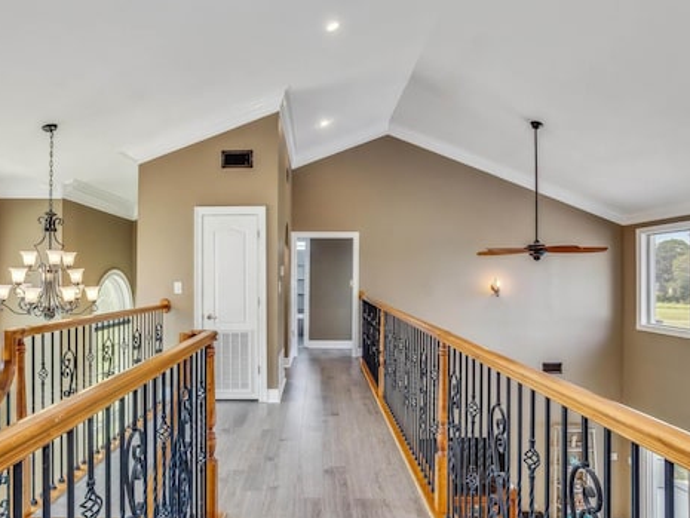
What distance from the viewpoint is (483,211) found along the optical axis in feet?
25.9

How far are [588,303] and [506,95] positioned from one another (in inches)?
159

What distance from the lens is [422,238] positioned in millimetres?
7887

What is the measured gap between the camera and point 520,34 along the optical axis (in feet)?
14.1

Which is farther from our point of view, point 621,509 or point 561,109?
point 621,509

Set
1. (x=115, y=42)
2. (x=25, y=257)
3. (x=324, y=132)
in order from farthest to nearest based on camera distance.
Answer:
1. (x=324, y=132)
2. (x=25, y=257)
3. (x=115, y=42)

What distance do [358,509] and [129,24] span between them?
3.36 meters

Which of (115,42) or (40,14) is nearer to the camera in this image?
(40,14)

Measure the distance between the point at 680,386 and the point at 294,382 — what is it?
5.08 m

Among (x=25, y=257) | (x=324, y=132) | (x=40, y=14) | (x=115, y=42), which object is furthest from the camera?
(x=324, y=132)

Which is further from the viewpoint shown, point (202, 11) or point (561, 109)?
point (561, 109)

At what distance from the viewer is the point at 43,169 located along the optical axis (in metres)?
5.35

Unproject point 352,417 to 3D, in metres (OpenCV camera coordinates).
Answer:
(0.06, 1.46, 4.43)

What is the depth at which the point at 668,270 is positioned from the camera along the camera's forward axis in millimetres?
7137

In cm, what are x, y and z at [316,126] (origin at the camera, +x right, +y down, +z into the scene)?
(-40, -180, 665)

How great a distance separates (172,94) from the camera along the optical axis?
4346 millimetres

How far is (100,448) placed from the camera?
150 inches

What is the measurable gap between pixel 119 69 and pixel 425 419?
3405 millimetres

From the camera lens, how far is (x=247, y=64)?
4.21 metres

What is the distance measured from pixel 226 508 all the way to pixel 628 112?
501cm

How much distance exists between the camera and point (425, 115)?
6.92m

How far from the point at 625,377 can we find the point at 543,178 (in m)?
3.34

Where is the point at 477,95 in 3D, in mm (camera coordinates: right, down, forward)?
(1520, -1887, 5745)
